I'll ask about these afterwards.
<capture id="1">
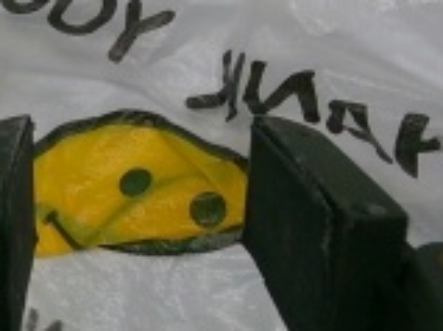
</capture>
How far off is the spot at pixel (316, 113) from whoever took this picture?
Somewhere near 194 mm.
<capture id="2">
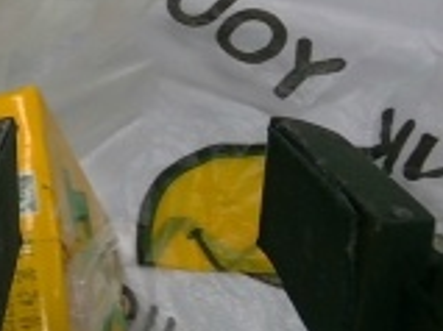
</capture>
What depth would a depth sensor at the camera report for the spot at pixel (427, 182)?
Somewhere near 228 mm.
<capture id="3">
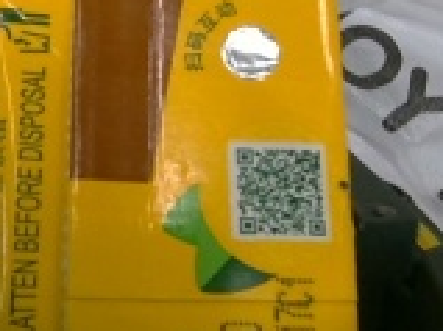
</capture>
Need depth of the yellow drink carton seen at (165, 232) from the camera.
Somewhere near 71 mm.
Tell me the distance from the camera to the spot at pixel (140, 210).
I'd say 71 mm.
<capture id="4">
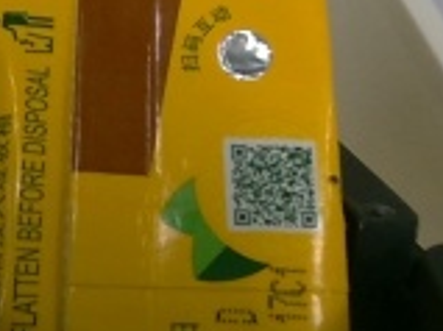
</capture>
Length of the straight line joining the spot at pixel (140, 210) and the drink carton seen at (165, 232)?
~4 mm
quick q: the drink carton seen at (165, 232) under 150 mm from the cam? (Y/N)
Y
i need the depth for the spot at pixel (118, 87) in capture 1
Around 224 mm.
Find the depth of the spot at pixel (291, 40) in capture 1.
192 mm or so.
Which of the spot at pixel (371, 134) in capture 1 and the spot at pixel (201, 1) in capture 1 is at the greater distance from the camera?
Probably the spot at pixel (201, 1) in capture 1.
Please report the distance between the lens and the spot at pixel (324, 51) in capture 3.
It's roughly 78 mm from the lens.
